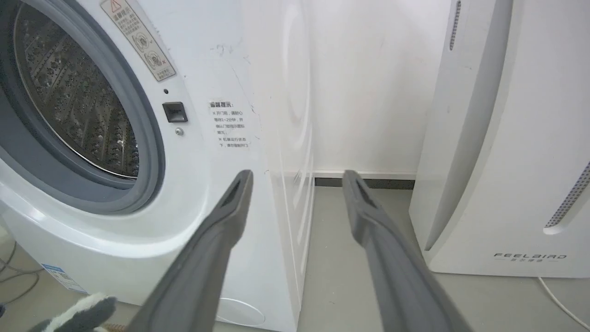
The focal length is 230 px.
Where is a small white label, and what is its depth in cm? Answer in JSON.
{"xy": [228, 116], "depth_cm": 21.3}
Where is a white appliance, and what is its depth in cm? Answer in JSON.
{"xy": [120, 132], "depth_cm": 60.4}
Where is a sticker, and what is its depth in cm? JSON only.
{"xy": [148, 56], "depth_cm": 21.4}
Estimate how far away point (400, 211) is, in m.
0.741
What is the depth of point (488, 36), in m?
0.302
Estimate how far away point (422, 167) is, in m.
0.571
